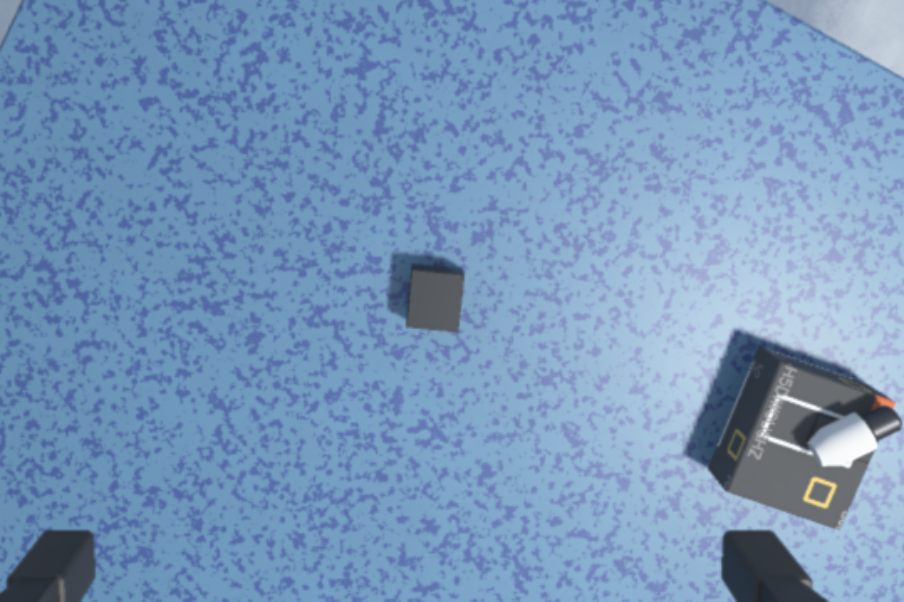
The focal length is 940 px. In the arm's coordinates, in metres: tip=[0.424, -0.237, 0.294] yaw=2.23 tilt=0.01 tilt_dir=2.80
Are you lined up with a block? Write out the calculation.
Block: at (435, 297)
Where the gripper would land: (399, 258)
Gap right in the image ≈ 0.015 m
Gap up in the image ≈ -0.014 m
Image right, in the arm's axes = (cos(yaw), sin(yaw)) = (cos(2.23), sin(2.23)) = (-0.612, 0.790)
Image up, in the arm's axes = (-sin(yaw), cos(yaw)) = (-0.790, -0.612)
Move = gap right × image right + gap up × image up = 0.015 × (-0.612, 0.790) + (-0.014) × (-0.790, -0.612) = (0.002, 0.020) m
Target = tip + move = (0.424, -0.237) + (0.002, 0.020) = (0.426, -0.217) m
Distance to move = √(0.002² + 0.020²) = 0.02010 m
Lined up (within 0.02 m)? 0.02010 ≥ 0.02, so no
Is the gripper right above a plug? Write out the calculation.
Plug: at (854, 436)
Where the gripper would land: (399, 258)
Gap right in the image ≈ 0.185 m
Gap up in the image ≈ -0.067 m
Image right, in the arm's axes = (cos(yaw), sin(yaw)) = (cos(2.23), sin(2.23)) = (-0.612, 0.790)
Image up, in the arm's axes = (-sin(yaw), cos(yaw)) = (-0.790, -0.612)
Move = gap right × image right + gap up × image up = 0.185 × (-0.612, 0.790) + (-0.067) × (-0.790, -0.612) = (-0.060, 0.187) m
Target = tip + move = (0.424, -0.237) + (-0.060, 0.187) = (0.364, -0.050) m
Distance to move = √((-0.060)² + 0.187²) = 0.196 m
Lined up (within 0.02 m)? 0.196 ≥ 0.02, so no
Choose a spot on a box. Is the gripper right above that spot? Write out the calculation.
Box: at (782, 435)
Where the gripper would land: (399, 258)
Gap right in the image ≈ 0.162 m
Gap up in the image ≈ -0.072 m
Image right, in the arm's axes = (cos(yaw), sin(yaw)) = (cos(2.23), sin(2.23)) = (-0.612, 0.790)
Image up, in the arm's axes = (-sin(yaw), cos(yaw)) = (-0.790, -0.612)
Move = gap right × image right + gap up × image up = 0.162 × (-0.612, 0.790) + (-0.072) × (-0.790, -0.612) = (-0.042, 0.172) m
Target = tip + move = (0.424, -0.237) + (-0.042, 0.172) = (0.382, -0.065) m
Distance to move = √((-0.042)² + 0.172²) = 0.177 m
Lined up (within 0.02 m)? 0.177 ≥ 0.02, so no
